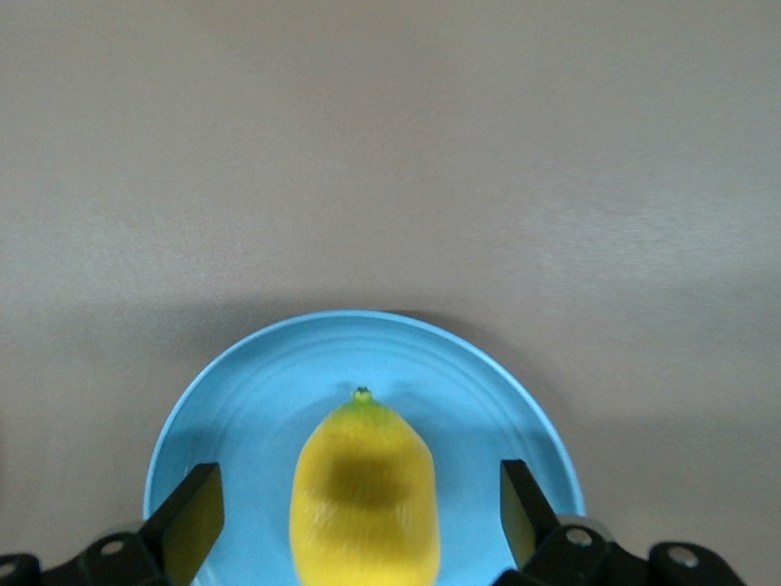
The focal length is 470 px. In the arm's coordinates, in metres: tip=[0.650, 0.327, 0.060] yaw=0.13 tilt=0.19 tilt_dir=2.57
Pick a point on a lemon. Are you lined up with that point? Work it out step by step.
Lemon: pixel (364, 528)
Spot straight below the gripper: (367, 457)
Gap right in the picture ≈ 0.000 m
Gap up in the picture ≈ -0.021 m
Picture right, in the arm's axes = (cos(yaw), sin(yaw)) = (cos(0.13), sin(0.13)) = (0.992, 0.130)
Picture up, in the arm's axes = (-sin(yaw), cos(yaw)) = (-0.130, 0.992)
Move = gap right * picture right + gap up * picture up = 0.000 * (0.992, 0.130) + (-0.021) * (-0.130, 0.992) = (0.003, -0.021) m
Goal = tip + move = (0.650, 0.327) + (0.003, -0.021) = (0.653, 0.306) m
Length of the move = sqrt(0.003^2 + (-0.021)^2) = 0.021 m
Lined up (within 0.02 m)? 0.021 >= 0.02, so no
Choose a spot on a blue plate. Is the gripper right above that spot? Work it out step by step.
Blue plate: pixel (250, 409)
Spot straight below the gripper: (367, 457)
Gap right in the picture ≈ -0.063 m
Gap up in the picture ≈ 0.007 m
Picture right, in the arm's axes = (cos(yaw), sin(yaw)) = (cos(0.13), sin(0.13)) = (0.992, 0.130)
Picture up, in the arm's axes = (-sin(yaw), cos(yaw)) = (-0.130, 0.992)
Move = gap right * picture right + gap up * picture up = -0.063 * (0.992, 0.130) + 0.007 * (-0.130, 0.992) = (-0.063, -0.001) m
Goal = tip + move = (0.650, 0.327) + (-0.063, -0.001) = (0.587, 0.326) m
Length of the move = sqrt((-0.063)^2 + (-0.001)^2) = 0.063 m
Lined up (within 0.02 m)? 0.063 >= 0.02, so no
